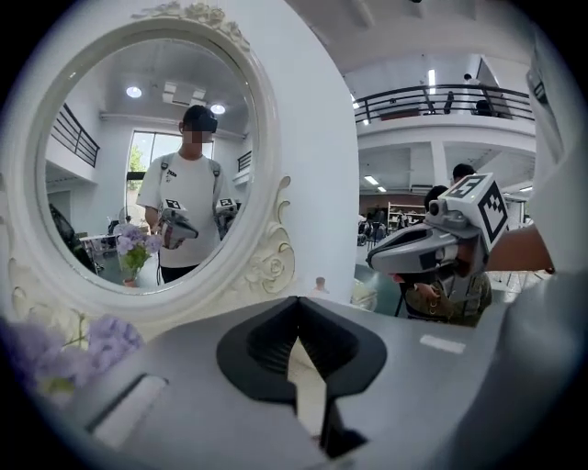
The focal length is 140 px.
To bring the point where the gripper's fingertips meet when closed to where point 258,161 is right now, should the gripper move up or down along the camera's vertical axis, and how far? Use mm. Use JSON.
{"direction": "up", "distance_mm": 211}

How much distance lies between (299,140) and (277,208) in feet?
0.78

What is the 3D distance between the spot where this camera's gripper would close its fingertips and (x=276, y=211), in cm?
24.7

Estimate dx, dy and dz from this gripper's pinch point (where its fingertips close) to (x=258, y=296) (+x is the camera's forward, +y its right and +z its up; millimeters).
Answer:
(205, -100, -102)

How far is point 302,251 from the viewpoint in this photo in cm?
47.2

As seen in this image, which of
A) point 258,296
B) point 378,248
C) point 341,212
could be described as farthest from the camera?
point 341,212

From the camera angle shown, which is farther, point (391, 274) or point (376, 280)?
point (376, 280)

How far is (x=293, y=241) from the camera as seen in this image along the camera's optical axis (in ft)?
1.42

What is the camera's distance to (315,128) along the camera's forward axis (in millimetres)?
435

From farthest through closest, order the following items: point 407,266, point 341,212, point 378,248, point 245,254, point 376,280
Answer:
point 376,280, point 341,212, point 245,254, point 378,248, point 407,266

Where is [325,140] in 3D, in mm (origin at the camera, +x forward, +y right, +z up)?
(504, 120, 378)

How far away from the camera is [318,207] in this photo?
20.21 inches

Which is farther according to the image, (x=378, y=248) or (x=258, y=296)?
(x=258, y=296)

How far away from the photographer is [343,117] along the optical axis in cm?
64.7

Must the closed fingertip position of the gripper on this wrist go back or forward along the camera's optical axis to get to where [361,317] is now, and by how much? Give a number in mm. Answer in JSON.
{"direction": "back", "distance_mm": 42}

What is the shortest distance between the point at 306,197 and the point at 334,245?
319 millimetres

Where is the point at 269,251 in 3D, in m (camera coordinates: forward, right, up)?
(0.326, -0.064, -0.044)

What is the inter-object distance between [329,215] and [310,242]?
171 mm

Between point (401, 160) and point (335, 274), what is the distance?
369.5 centimetres

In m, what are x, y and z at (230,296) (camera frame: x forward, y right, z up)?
(0.262, -0.140, -0.137)

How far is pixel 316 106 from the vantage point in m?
0.43

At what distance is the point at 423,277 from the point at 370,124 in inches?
128.20

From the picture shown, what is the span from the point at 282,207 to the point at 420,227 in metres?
0.28

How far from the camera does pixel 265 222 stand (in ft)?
0.98

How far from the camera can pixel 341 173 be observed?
2.153 ft

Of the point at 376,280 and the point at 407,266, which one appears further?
the point at 376,280

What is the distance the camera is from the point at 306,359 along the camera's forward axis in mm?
226
